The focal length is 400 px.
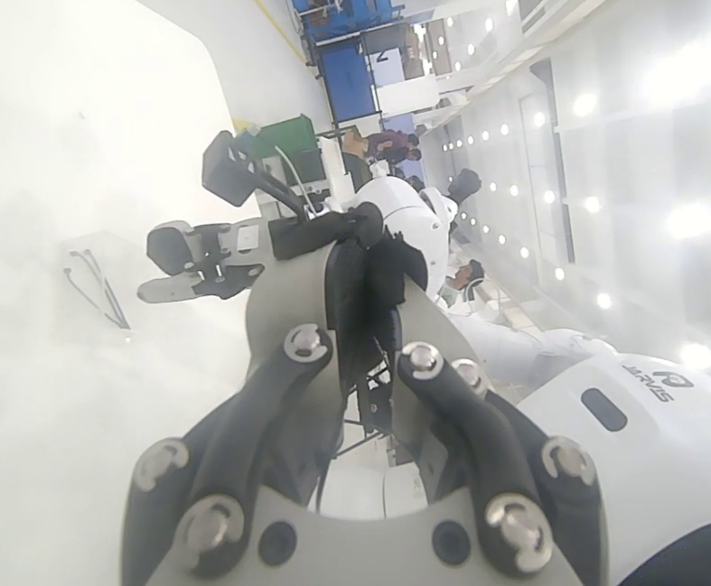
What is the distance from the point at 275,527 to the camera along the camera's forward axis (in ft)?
0.22

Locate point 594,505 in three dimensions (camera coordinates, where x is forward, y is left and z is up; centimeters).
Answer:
(7.0, -4.0, -3.5)

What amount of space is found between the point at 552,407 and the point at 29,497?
1.616ft

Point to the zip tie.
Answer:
(98, 289)

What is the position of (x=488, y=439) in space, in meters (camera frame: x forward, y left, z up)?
(0.076, -0.025, -0.026)

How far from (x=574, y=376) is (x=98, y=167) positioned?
604 millimetres

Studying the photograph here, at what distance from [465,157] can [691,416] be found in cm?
644.9

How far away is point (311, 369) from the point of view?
0.302ft

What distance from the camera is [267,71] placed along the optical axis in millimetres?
3407

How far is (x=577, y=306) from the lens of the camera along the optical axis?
5.78 metres

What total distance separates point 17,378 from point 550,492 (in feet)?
1.26

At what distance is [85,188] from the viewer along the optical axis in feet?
1.38

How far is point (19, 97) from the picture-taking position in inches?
14.34

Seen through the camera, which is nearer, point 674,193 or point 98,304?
point 98,304

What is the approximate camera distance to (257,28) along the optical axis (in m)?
3.38

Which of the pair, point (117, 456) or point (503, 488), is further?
point (117, 456)

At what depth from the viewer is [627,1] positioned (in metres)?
4.03

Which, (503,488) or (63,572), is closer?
(503,488)
